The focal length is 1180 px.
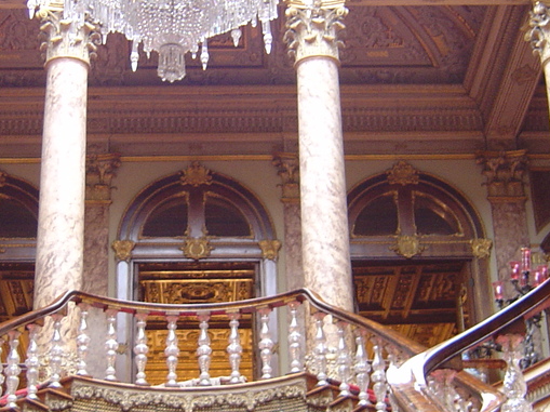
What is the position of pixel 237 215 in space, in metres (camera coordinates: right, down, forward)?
(-0.45, 0.12, 14.10)

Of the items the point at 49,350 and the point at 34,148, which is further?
the point at 34,148

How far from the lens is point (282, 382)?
797 cm

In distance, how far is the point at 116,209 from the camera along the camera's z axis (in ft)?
45.1

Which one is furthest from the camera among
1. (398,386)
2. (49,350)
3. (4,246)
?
(4,246)

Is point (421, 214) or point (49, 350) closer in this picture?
point (49, 350)

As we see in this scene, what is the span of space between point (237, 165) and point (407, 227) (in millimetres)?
2144

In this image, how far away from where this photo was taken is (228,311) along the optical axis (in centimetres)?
861

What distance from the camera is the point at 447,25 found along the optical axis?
545 inches

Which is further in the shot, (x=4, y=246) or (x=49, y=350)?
(x=4, y=246)

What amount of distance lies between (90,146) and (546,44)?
5591mm

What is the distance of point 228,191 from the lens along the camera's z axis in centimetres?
1411

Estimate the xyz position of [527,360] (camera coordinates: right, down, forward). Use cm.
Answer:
(217, 133, 1038)

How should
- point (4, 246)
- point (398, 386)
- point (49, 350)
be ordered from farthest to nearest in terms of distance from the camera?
point (4, 246), point (49, 350), point (398, 386)

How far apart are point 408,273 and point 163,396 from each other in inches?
269

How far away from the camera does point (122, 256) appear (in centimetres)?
1352

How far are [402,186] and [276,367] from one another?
3066 millimetres

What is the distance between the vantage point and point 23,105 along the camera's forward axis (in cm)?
1408

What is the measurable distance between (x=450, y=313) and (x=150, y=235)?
13.3 ft

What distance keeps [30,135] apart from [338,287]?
605 centimetres

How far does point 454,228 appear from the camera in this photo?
561 inches

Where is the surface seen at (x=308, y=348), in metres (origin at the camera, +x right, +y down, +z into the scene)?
(0.24, 1.04, 8.64)

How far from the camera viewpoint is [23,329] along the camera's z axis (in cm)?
806
